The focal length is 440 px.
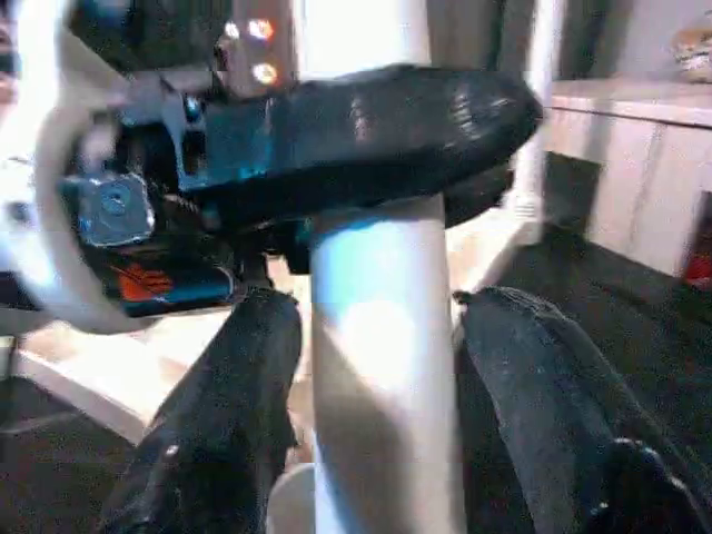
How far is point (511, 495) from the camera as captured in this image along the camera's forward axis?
249 mm

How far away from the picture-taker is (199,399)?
0.214 ft

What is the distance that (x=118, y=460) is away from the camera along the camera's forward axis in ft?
0.929

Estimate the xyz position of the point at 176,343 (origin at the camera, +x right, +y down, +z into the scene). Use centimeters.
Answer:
(-13.5, 5.4, 32.9)

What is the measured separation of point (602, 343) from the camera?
386mm

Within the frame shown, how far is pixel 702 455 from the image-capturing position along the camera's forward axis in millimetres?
274

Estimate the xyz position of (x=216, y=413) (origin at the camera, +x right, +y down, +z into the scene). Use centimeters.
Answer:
(-2.0, 2.1, 6.4)

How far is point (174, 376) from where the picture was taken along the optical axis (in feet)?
0.995

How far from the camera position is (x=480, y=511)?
0.793 feet

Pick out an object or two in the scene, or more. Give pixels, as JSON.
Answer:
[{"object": "leg", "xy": [383, 345]}]

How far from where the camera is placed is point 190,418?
2.43 inches
